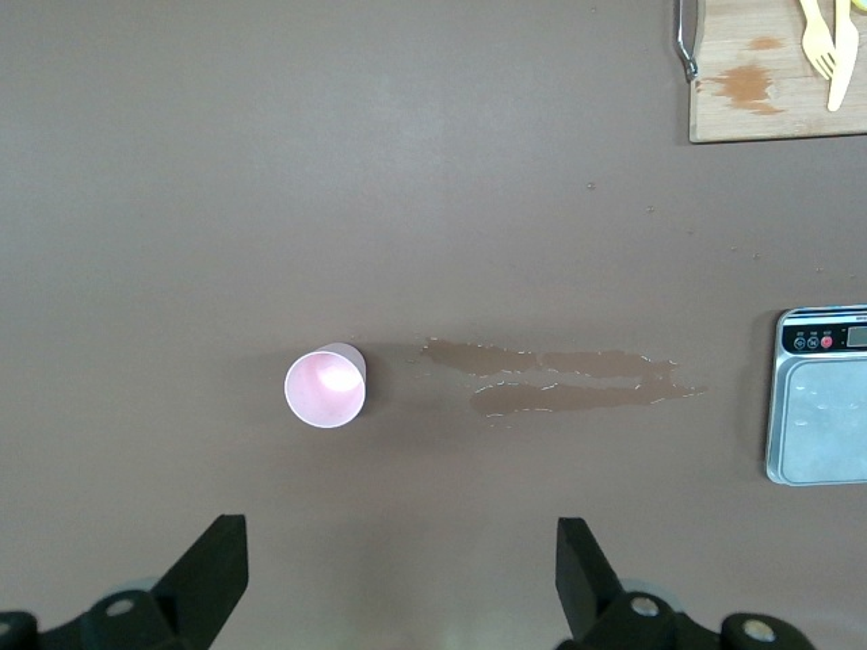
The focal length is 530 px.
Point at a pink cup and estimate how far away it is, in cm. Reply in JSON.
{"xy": [327, 379], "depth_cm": 57.1}
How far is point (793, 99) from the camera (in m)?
0.526
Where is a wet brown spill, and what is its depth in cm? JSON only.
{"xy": [745, 84], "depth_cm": 52.2}
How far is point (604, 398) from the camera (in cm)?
59.3
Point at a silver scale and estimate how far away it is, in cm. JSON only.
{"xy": [817, 427], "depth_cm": 56.6}
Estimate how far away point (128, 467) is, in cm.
60.0
